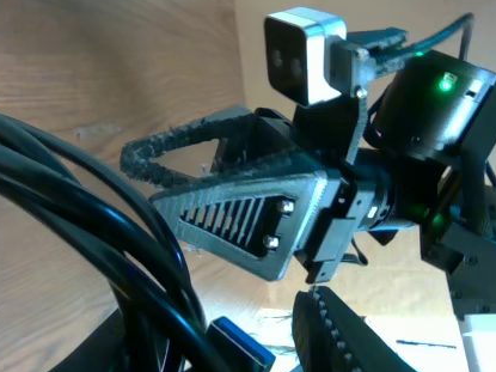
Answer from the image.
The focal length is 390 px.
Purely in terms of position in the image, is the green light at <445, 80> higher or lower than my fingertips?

Higher

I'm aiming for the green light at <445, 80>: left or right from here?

Right

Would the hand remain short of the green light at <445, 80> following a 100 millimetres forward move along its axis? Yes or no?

Yes

